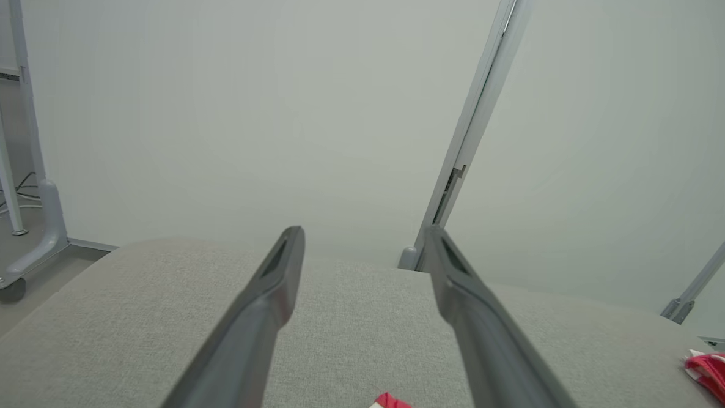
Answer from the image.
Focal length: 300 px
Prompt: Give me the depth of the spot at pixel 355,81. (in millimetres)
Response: 673 mm

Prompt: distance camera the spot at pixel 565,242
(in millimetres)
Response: 852 mm

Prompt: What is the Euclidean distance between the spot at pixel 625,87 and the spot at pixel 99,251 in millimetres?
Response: 1449 mm

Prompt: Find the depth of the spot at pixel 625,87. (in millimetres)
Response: 693 mm

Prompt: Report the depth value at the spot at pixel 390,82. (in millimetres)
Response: 676 mm

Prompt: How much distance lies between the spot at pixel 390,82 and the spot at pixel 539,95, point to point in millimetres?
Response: 358 mm

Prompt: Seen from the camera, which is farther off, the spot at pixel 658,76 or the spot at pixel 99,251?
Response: The spot at pixel 99,251

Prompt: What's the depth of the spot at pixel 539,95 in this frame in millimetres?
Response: 696 mm

